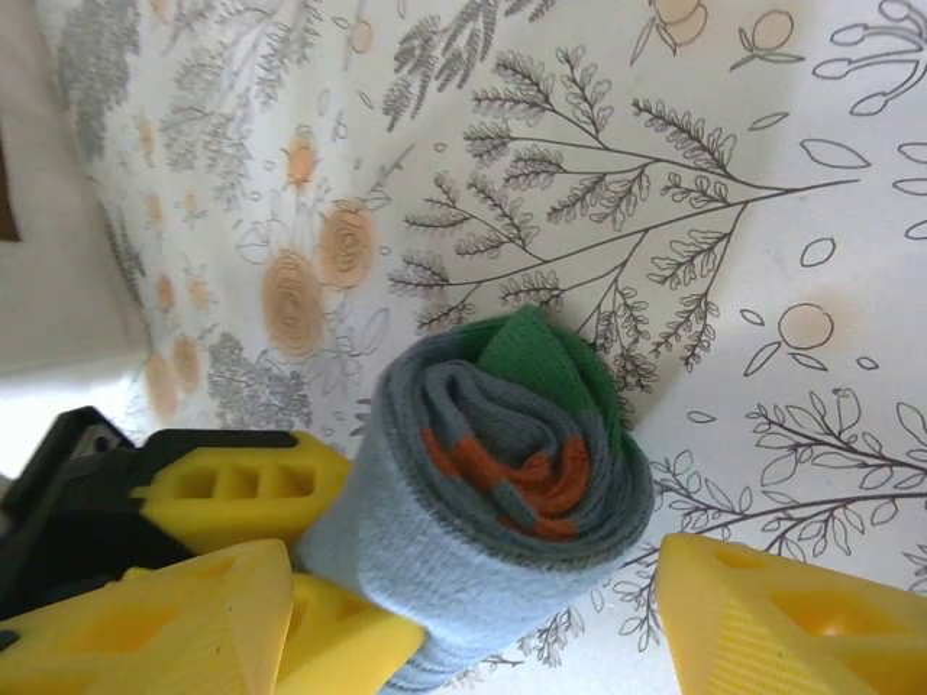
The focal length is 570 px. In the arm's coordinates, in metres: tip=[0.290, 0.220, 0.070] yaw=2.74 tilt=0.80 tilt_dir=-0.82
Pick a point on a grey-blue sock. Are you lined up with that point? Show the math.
Grey-blue sock: pixel (478, 491)
Going straight down, the gripper lands at: (516, 538)
Gap right in the picture ≈ -0.008 m
Gap up in the picture ≈ 0.006 m
Picture right, in the arm's axes = (cos(yaw), sin(yaw)) = (cos(2.74), sin(2.74)) = (-0.920, 0.391)
Picture up, in the arm's axes = (-sin(yaw), cos(yaw)) = (-0.391, -0.920)
Move = gap right × picture right + gap up × picture up = -0.008 × (-0.920, 0.391) + 0.006 × (-0.391, -0.920) = (0.005, -0.009) m
Goal = tip + move = (0.290, 0.220) + (0.005, -0.009) = (0.295, 0.211) m
Distance to move = √(0.005² + (-0.009)²) = 0.010 m
Lined up (within 0.02 m)? 0.010 < 0.02, so yes
